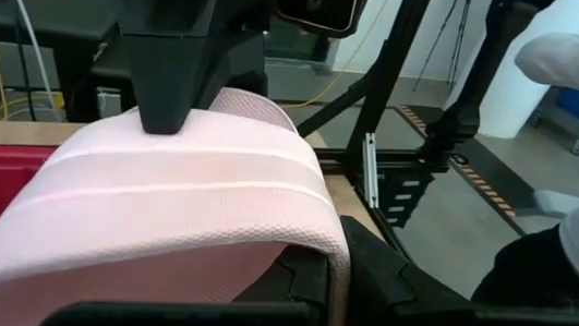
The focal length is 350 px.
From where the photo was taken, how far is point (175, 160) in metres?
0.097

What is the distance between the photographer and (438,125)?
0.828 metres

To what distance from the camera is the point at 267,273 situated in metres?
0.066

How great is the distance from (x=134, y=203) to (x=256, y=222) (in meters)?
0.030

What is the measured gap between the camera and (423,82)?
4011mm

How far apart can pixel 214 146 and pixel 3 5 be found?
954mm

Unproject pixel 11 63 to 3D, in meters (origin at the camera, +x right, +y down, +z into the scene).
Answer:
(-1.638, -0.584, 2.081)

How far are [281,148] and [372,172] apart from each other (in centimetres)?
65.4

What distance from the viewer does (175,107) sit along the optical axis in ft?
0.372

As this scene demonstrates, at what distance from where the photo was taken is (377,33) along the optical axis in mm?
3634

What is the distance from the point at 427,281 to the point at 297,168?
5.0 centimetres

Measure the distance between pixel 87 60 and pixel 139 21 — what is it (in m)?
0.811

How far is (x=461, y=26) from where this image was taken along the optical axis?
3.604 m

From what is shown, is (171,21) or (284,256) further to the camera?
(171,21)

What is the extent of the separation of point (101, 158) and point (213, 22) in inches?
2.50

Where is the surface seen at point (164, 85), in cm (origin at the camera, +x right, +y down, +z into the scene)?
(-4.1, -2.5, 11.6)

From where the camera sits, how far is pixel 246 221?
0.079 meters

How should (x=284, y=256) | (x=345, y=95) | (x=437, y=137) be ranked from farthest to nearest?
1. (x=437, y=137)
2. (x=345, y=95)
3. (x=284, y=256)

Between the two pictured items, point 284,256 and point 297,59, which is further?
point 297,59

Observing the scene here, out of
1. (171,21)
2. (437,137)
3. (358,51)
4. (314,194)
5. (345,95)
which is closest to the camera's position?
(314,194)

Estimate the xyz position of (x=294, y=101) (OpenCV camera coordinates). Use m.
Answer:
(0.047, -0.534, 3.114)

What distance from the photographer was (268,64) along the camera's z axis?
366.3 cm
